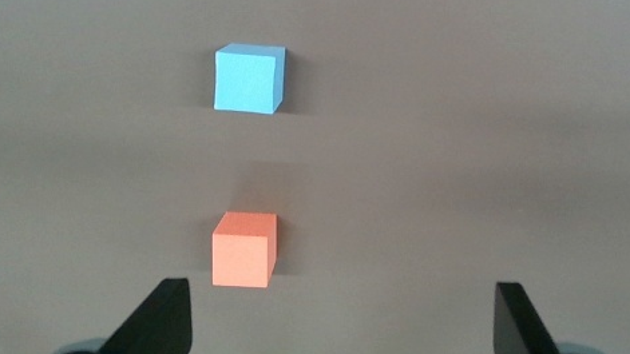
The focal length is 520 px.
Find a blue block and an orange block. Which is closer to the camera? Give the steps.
Blue block: pixel (250, 77), depth ≈ 51.2 cm
Orange block: pixel (244, 249), depth ≈ 56.6 cm
Depths: 51.2 < 56.6
Answer: blue block
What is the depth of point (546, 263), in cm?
64.6
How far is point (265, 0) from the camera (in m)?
0.56
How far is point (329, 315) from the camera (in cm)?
65.4
